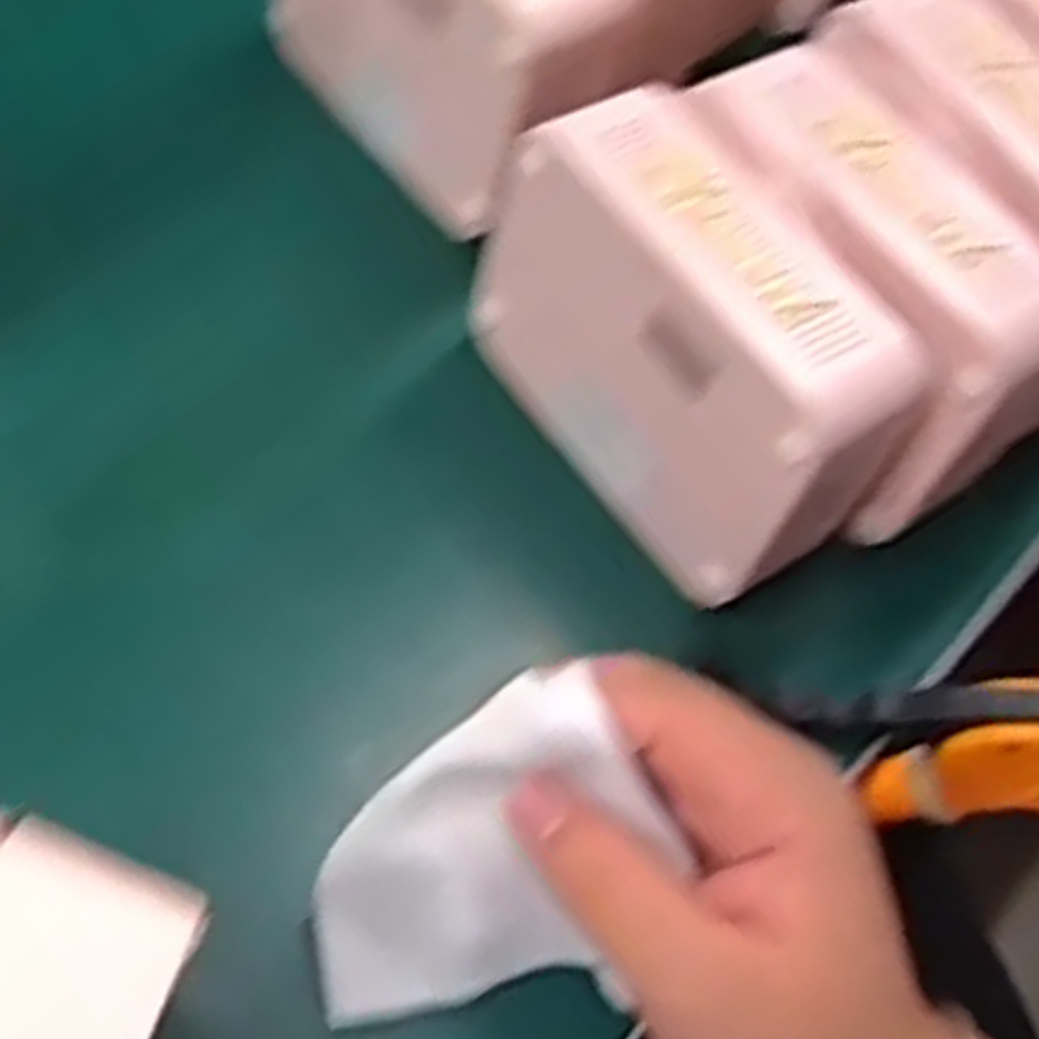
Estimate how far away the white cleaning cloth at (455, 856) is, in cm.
35.0
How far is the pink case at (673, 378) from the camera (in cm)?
43.2
